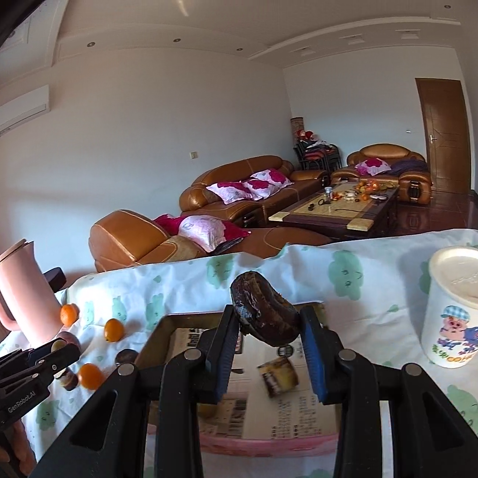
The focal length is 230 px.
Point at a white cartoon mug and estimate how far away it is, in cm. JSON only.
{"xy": [451, 336], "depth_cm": 13.8}
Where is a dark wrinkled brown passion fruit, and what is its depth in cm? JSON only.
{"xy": [265, 316], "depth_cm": 10.4}
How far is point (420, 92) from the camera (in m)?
2.468
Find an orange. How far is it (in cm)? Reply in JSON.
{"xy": [114, 327], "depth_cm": 28.2}
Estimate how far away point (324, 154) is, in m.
3.594
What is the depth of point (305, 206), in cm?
183.2
